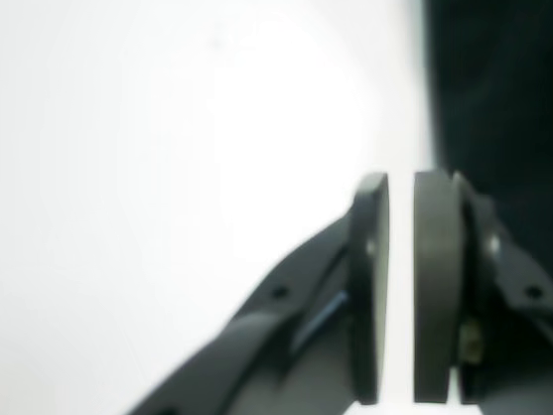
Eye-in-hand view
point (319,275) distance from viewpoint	0.09 m
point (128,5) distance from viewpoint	0.26 m
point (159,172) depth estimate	0.24 m
